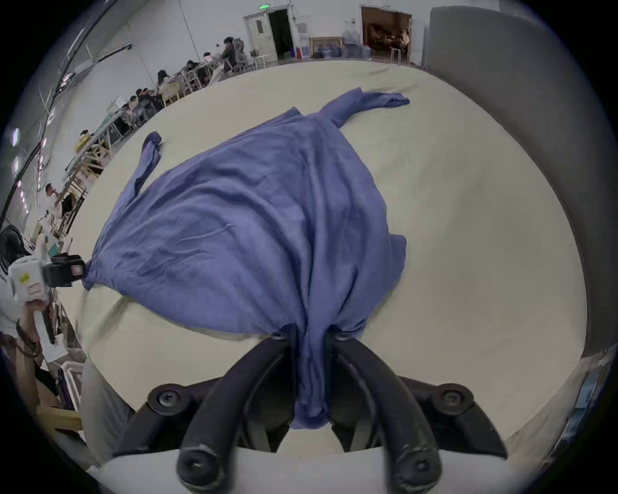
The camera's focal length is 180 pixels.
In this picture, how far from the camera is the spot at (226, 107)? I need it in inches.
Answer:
15.4
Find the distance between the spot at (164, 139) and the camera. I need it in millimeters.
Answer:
386
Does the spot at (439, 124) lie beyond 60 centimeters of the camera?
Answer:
no
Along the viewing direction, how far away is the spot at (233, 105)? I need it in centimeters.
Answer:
39.0
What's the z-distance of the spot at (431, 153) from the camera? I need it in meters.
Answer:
0.230
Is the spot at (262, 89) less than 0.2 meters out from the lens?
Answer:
no
